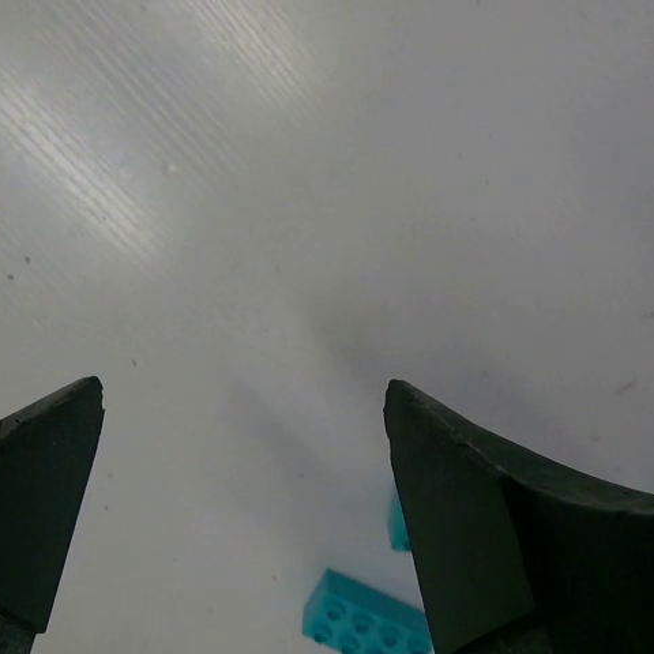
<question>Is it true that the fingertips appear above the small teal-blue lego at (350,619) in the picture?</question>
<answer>Yes.</answer>
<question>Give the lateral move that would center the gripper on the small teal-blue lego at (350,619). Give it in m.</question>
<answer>The lateral offset of the small teal-blue lego at (350,619) from the gripper fingertips is 0.053 m right.</answer>
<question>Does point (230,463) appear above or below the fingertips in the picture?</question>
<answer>In the picture, point (230,463) is below the fingertips.</answer>
